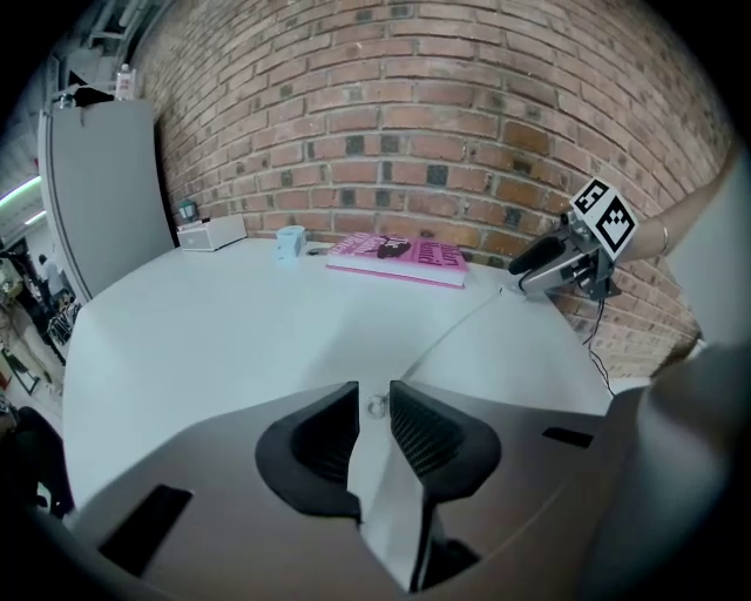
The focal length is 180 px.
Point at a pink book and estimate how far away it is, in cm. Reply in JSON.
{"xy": [420, 260], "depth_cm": 27.3}
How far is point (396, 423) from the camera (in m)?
0.094
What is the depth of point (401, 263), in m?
0.266
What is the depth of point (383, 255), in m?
0.284
